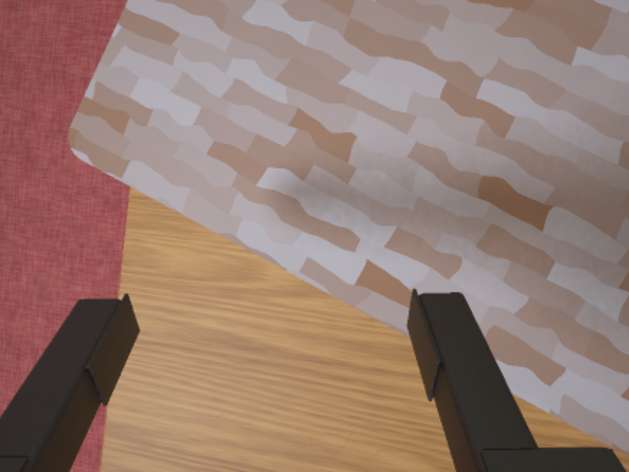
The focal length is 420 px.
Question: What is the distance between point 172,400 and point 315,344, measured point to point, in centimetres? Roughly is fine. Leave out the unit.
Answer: 7

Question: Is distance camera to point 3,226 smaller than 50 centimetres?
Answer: No.

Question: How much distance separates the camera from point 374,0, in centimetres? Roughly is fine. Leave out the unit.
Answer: 17

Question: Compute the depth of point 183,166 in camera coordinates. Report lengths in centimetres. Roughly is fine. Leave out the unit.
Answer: 18

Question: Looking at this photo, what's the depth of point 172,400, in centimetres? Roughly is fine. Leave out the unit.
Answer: 18

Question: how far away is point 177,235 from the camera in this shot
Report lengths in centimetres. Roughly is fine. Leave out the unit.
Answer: 18

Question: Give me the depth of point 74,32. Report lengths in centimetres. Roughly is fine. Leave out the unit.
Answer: 89

